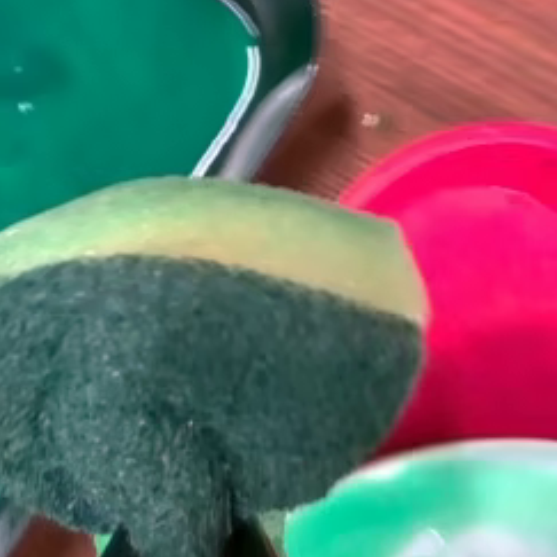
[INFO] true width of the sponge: 42 millimetres
